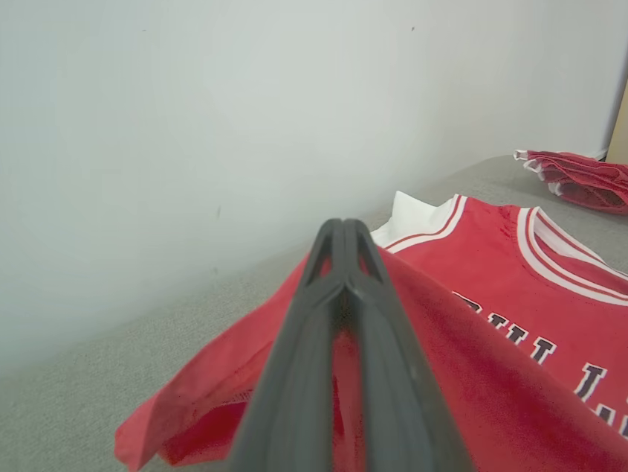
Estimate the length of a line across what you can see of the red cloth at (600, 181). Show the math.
True span ≈ 5.5 cm
Edges: (595, 209), (605, 162)
Span in the image = √((605 − 595)² + (209 − 162)²) = 48 px
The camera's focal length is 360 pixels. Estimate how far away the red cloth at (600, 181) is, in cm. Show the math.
Distance = focal length × true span ÷ span in the image = 360 × 5.5 ÷ 48 = 41.2 cm
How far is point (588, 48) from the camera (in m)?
0.916
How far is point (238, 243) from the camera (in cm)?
54.7
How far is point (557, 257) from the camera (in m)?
0.315
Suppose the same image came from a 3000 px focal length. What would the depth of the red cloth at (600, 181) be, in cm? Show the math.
Distance = focal length × true span ÷ span in the image = 3000 × 5.5 ÷ 48 = 343.8 cm
